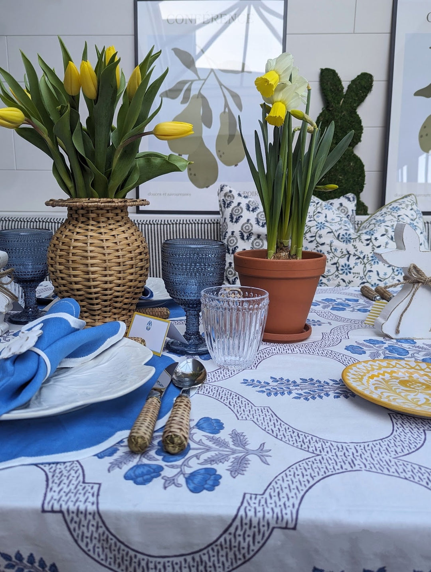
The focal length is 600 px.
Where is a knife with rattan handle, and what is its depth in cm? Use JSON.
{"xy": [150, 413], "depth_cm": 64.7}
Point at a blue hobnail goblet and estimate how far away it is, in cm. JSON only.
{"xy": [190, 283], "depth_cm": 88.4}
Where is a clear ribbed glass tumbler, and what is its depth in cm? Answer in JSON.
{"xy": [233, 323], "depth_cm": 80.9}
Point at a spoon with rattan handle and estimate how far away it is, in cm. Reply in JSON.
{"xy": [182, 404], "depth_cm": 67.1}
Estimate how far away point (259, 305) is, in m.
0.81
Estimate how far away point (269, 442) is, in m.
0.64
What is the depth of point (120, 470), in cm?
58.9
